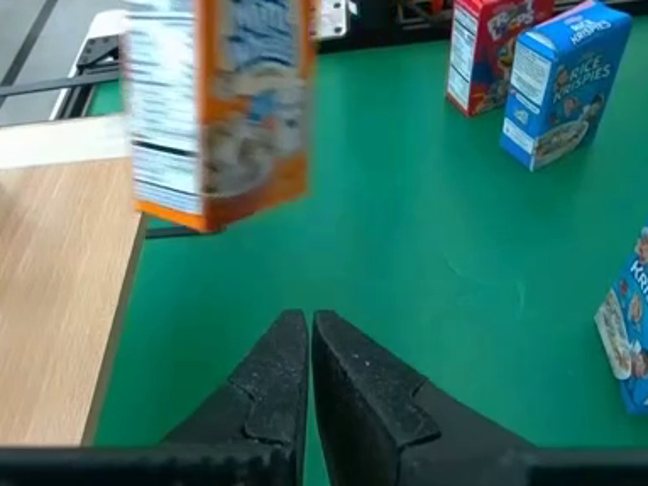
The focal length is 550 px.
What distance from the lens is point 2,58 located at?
233.6 cm

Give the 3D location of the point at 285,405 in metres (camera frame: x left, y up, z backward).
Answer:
(0.005, -0.020, -0.067)

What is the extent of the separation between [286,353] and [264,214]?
43.4 centimetres

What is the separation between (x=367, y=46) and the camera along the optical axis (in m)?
0.649

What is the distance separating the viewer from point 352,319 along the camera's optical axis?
0.438m

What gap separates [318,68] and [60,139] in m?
0.341

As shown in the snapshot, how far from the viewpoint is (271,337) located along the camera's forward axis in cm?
9.1

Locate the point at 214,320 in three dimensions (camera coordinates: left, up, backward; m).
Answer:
(0.092, -0.065, -0.448)

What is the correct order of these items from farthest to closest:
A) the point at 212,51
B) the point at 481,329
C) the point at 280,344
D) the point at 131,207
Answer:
the point at 481,329
the point at 131,207
the point at 212,51
the point at 280,344

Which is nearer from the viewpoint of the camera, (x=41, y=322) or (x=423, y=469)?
(x=423, y=469)

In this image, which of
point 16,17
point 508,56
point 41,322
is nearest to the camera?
point 41,322

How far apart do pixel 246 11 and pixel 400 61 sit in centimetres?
45.5

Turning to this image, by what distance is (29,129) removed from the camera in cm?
39.6

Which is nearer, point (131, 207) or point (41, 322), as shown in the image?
point (41, 322)

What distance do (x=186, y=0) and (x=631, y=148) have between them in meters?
0.457

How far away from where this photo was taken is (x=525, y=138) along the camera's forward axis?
0.491 meters

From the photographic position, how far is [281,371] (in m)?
0.077

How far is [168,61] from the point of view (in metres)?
0.200

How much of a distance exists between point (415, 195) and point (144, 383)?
0.934 ft

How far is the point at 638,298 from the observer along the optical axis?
0.349 metres

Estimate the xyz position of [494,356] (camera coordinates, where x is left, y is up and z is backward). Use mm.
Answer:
(-121, -81, -410)

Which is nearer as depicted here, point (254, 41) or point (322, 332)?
point (322, 332)

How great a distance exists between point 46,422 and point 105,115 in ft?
0.760
